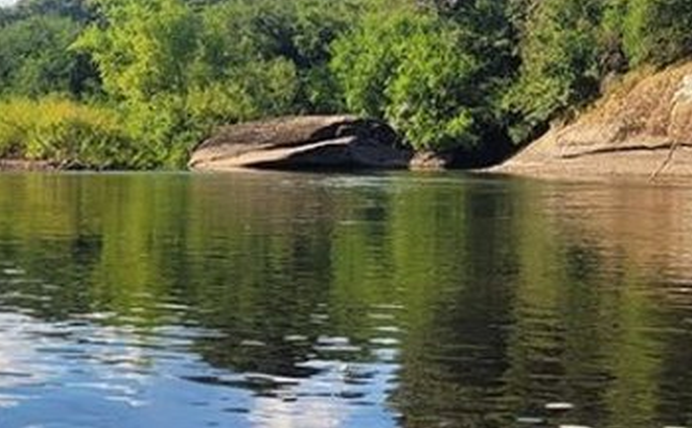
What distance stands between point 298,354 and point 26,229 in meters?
19.2

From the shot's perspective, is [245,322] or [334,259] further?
[334,259]

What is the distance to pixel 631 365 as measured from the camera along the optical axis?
41.2ft

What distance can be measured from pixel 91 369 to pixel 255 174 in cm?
6543

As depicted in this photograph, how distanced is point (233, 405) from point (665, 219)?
24.7 meters

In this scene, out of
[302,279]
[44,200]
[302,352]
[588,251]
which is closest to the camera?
[302,352]

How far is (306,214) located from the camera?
36947 millimetres

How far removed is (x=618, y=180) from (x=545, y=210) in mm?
30091

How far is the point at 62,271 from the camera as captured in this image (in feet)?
72.7

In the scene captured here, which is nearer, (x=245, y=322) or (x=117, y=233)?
(x=245, y=322)

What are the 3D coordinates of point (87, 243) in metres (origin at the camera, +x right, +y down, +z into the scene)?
(-5.29, 0.62, 27.43)

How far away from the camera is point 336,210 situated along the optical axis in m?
39.0

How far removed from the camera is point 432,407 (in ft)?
35.9

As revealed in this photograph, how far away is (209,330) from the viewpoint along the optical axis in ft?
50.7

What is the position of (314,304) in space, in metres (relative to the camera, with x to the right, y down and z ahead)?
(-0.41, 1.23, 17.56)

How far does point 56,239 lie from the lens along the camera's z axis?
94.4ft

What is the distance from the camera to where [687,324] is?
49.5 feet

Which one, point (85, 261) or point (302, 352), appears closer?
point (302, 352)

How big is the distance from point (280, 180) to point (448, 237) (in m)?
39.3

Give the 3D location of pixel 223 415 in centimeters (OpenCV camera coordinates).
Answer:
(-100, 166, 1078)

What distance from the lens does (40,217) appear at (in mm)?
36039

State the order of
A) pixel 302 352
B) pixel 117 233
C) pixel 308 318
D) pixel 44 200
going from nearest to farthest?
pixel 302 352
pixel 308 318
pixel 117 233
pixel 44 200

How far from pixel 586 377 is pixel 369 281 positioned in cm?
839
